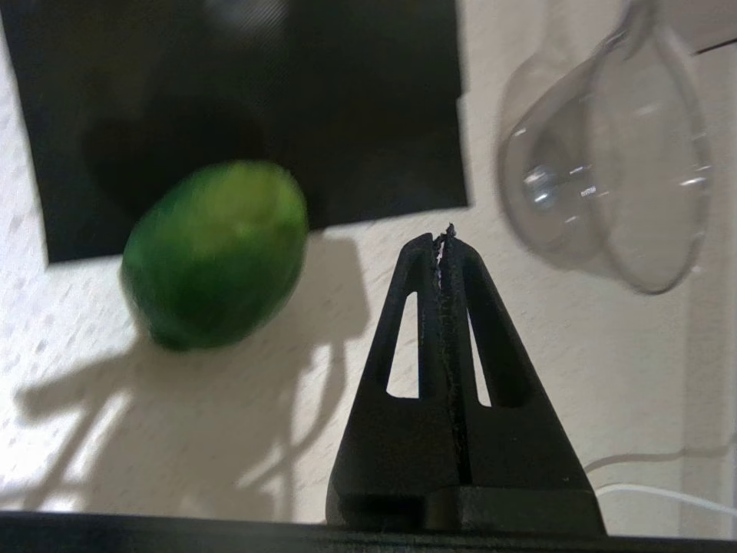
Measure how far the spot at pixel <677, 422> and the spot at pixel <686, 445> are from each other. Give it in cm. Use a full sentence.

The Euclidean distance from the spot at pixel <677, 422> to the spot at pixel <686, 445> measures 3 cm.

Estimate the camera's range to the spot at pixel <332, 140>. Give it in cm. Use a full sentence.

The z-distance from the camera to the spot at pixel <332, 140> is 28 cm.

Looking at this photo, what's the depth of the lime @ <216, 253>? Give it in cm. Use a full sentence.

In camera coordinates, the lime @ <216, 253> has a depth of 18 cm.

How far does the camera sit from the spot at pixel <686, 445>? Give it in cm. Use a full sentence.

The estimated depth of the spot at pixel <686, 445> from the camera is 53 cm.

